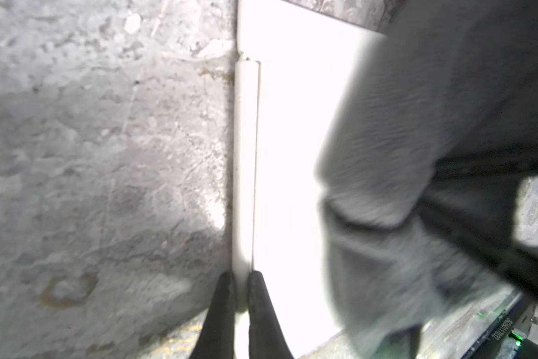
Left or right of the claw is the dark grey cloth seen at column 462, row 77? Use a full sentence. To grasp the dark grey cloth seen at column 462, row 77, the jaws have to slide right.
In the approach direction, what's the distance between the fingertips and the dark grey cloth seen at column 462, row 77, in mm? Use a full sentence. Along the tool axis, the dark grey cloth seen at column 462, row 77 sits beyond the tool tip by 38 millimetres.
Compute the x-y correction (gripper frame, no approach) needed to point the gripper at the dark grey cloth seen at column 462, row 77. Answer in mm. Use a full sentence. The alignment correction needed for the dark grey cloth seen at column 462, row 77 in the gripper frame is 93 millimetres to the right and 73 millimetres up.
